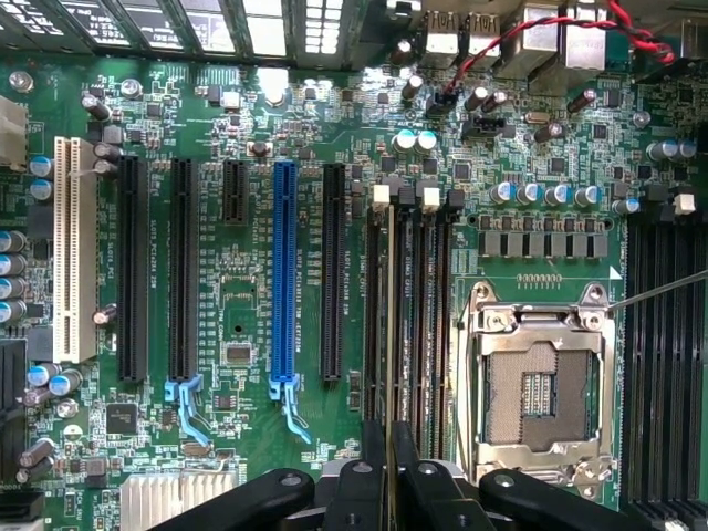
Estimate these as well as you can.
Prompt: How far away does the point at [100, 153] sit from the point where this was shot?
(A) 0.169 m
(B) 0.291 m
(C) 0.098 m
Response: (A) 0.169 m

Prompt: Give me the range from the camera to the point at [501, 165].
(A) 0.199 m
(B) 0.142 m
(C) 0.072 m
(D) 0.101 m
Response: (A) 0.199 m

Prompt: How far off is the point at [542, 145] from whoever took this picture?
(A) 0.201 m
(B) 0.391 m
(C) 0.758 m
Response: (A) 0.201 m

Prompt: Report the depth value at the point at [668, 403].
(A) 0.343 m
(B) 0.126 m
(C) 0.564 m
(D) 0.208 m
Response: (D) 0.208 m

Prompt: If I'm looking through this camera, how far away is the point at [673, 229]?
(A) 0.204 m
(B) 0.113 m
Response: (A) 0.204 m

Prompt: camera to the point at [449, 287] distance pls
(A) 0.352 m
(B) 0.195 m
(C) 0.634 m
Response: (B) 0.195 m

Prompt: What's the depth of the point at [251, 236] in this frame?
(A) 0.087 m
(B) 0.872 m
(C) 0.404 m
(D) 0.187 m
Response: (D) 0.187 m

